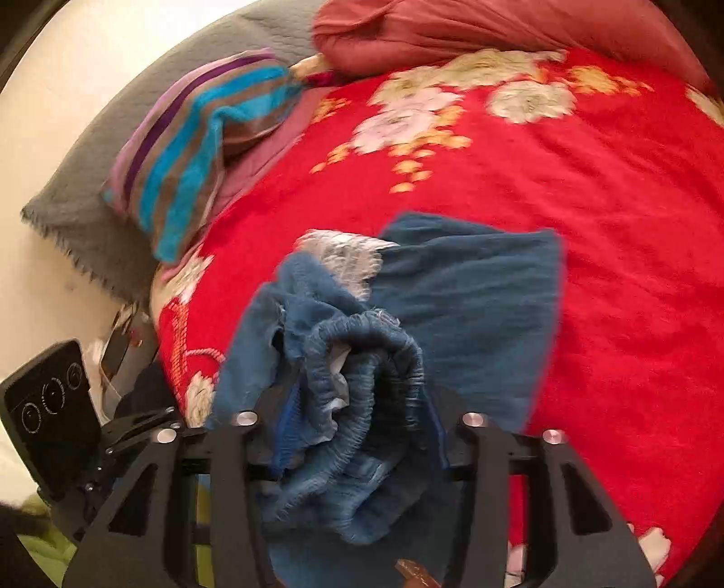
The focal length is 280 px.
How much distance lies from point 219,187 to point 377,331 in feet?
2.05

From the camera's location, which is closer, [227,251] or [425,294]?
[425,294]

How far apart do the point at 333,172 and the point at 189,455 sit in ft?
1.11

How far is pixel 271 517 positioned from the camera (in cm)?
8.0

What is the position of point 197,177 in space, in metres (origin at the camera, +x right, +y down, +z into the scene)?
(-0.344, -0.254, 0.475)

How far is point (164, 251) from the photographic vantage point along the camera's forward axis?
0.52 meters

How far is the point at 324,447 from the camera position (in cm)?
10.0

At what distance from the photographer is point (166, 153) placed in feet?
1.46

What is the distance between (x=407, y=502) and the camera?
9.8 centimetres

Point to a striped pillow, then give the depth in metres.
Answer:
[194,145], 0.455 metres

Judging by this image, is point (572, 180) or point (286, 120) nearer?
point (572, 180)

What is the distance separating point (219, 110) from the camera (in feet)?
1.41

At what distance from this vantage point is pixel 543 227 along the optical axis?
145mm

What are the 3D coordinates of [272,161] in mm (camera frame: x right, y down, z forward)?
(-205, -318, 569)

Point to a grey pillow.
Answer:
(90, 190)

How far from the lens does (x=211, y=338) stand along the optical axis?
0.28 m

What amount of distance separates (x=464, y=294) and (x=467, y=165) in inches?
5.59

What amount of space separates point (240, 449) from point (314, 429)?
4.2 cm

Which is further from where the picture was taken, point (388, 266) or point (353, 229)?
point (353, 229)
